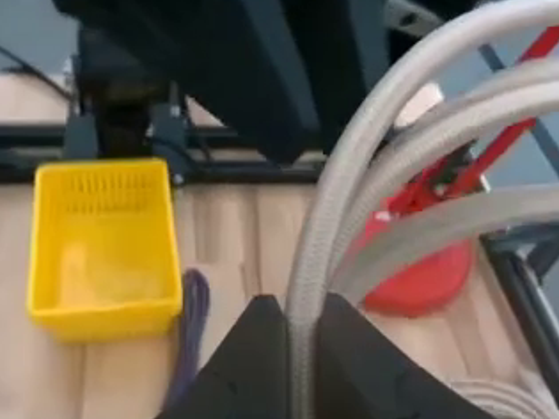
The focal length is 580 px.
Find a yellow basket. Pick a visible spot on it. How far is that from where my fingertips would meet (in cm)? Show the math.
Where the fingertips would meet: pixel (289, 320), depth ~ 10.9 cm
Yellow basket: pixel (105, 281), depth ~ 51.0 cm
Ahead = object depth - fingertip depth = 51.0 - 10.9 = 40.1 cm
Right of the fingertips ~ -12.3 cm
Down from the fingertips ~ 3.4 cm
Straight-line distance = sqrt(ahead**2 + right**2 + down**2) = sqrt(40.1**2 + (-12.3)**2 + 3.4**2) = 42.1 cm
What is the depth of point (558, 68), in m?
0.10
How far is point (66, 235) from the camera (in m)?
0.53
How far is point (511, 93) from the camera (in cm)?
10.3
